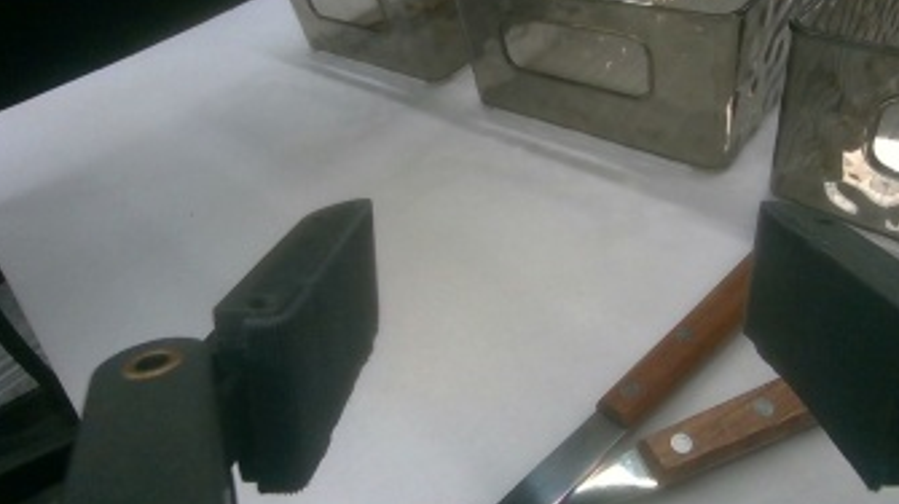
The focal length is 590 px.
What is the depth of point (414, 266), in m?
0.255
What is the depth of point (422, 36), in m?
0.348
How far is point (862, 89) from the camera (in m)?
0.189
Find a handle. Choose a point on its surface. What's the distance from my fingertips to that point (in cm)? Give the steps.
Where the fingertips would meet: at (555, 229), depth ≈ 11.2 cm
Handle: at (709, 325), depth ≈ 19.2 cm
Ahead = object depth - fingertip depth = 19.2 - 11.2 = 8.0 cm
Right of the fingertips ≈ 5.7 cm
Down from the fingertips ≈ 3.6 cm
Distance = √(ahead² + right² + down²) = √(8.0² + 5.7² + 3.6²) = 10.5 cm
